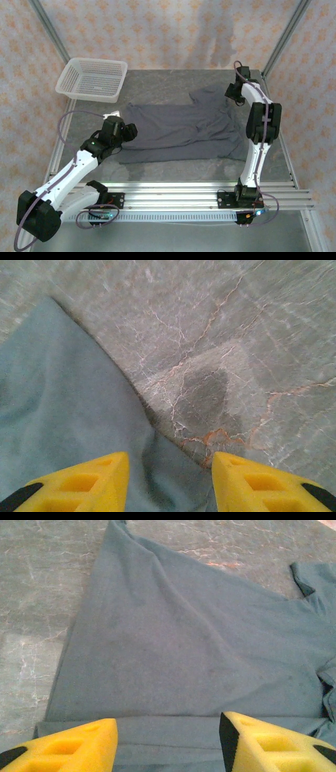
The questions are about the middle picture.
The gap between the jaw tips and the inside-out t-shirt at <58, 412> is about 10.6 cm.
